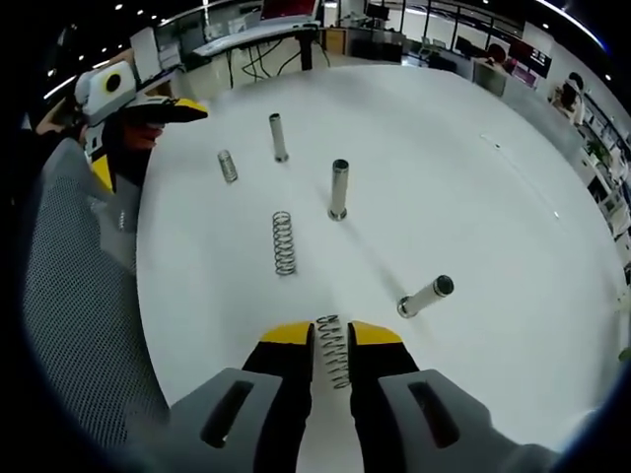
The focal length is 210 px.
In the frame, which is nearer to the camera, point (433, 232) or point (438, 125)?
point (433, 232)

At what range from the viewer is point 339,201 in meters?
0.168

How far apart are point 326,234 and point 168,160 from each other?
0.289 m

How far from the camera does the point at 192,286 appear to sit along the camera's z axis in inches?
5.89

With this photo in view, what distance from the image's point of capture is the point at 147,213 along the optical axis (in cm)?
19.5

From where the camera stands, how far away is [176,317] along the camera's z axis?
13.3cm

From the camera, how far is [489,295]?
141 mm

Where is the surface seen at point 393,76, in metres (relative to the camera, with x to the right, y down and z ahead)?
(0.204, -0.454, 0.461)

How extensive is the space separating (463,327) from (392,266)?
83 mm

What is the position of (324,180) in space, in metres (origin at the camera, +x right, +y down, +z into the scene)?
(0.001, -0.052, 0.211)

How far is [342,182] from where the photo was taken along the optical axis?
0.149 metres

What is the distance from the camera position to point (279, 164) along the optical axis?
0.745 ft

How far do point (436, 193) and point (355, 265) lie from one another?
12.7 centimetres

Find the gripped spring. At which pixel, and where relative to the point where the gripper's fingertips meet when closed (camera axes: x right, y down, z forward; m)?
(334, 351), offset (0.003, 0.020, 0.001)

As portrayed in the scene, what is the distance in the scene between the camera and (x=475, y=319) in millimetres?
131

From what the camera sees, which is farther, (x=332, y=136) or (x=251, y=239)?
(x=332, y=136)

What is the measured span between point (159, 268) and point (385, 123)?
350mm

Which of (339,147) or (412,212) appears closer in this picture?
(412,212)

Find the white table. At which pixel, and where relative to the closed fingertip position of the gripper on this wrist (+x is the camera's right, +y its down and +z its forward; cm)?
(473, 177), offset (19.8, -13.4, 9.7)
